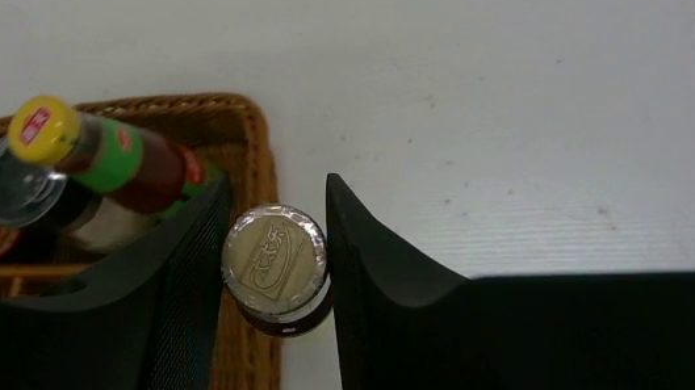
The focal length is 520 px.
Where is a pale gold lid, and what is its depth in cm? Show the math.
Pixel: (275, 247)
Edge pixels: (229, 290), (320, 229)
Size in pixels = √((320 - 229)² + (290 - 229)²) = 110 px
Actual size ≈ 2.7 cm
Depth = focal length · actual size / size in pixels = 520 · 2.7 / 110 = 12.8 cm
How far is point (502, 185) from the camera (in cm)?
38.1
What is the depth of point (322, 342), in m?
0.363
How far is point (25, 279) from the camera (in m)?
0.371
